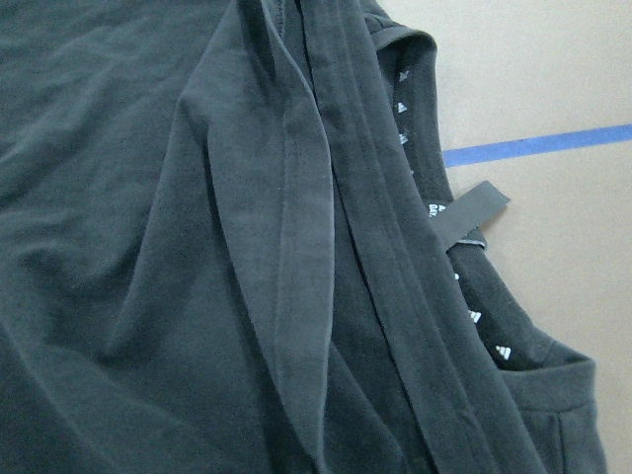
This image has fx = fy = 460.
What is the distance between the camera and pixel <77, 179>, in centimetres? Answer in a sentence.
Its depth is about 21 centimetres.
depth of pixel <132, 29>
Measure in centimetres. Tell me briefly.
Looks like 25 centimetres.
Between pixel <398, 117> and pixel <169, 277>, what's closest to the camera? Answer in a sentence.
Pretty sure it's pixel <169, 277>.
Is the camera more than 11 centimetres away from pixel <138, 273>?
Yes
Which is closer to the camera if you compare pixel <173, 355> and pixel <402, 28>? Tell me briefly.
Looks like pixel <173, 355>.
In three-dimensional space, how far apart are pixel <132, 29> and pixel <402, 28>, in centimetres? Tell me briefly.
Estimated: 15 centimetres.
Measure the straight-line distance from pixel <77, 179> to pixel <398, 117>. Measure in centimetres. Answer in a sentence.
It's about 16 centimetres.
